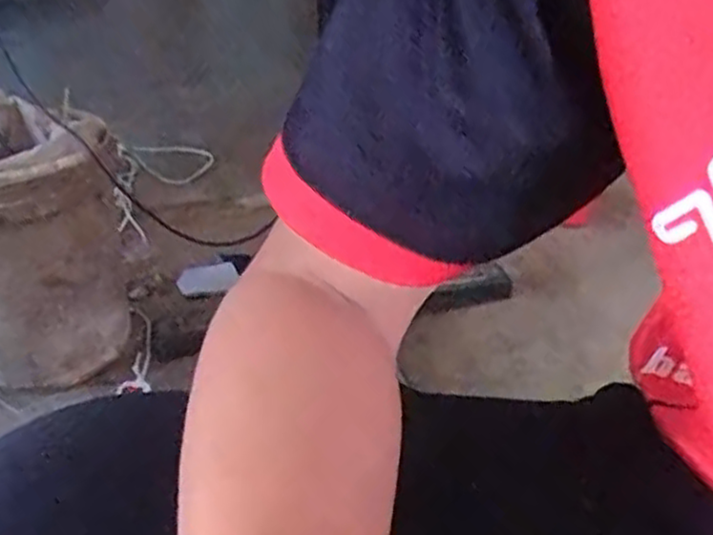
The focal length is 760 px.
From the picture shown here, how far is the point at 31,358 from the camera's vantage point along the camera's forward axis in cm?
110.0

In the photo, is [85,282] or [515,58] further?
[85,282]

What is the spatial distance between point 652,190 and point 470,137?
0.216ft

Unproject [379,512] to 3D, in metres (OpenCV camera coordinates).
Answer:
(0.008, 0.090, 0.281)

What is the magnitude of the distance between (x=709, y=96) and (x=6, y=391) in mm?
1100

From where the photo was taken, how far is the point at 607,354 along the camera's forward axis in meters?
1.23

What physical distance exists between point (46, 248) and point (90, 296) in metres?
0.14

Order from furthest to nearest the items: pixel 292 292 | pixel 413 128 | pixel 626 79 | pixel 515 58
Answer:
1. pixel 292 292
2. pixel 413 128
3. pixel 515 58
4. pixel 626 79

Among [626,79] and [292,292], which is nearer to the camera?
[626,79]

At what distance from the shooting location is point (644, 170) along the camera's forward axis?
0.23 m

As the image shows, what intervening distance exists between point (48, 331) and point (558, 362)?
30.64 inches

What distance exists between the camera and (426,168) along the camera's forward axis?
0.916 ft

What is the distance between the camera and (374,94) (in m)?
0.27

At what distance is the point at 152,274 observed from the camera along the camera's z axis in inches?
54.98

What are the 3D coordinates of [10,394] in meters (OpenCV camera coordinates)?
(-0.509, 0.186, 1.106)

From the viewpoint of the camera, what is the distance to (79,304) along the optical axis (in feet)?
3.65

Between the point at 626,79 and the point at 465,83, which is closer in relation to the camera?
the point at 626,79

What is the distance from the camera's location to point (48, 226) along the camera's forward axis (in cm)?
99.4

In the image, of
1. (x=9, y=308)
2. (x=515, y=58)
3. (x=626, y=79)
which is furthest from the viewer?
(x=9, y=308)

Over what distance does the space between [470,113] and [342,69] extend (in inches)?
1.92

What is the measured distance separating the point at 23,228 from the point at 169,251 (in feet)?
1.54

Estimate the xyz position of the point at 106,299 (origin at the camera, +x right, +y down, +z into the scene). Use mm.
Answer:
(-390, 50, 1176)

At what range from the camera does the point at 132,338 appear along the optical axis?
1.24 meters
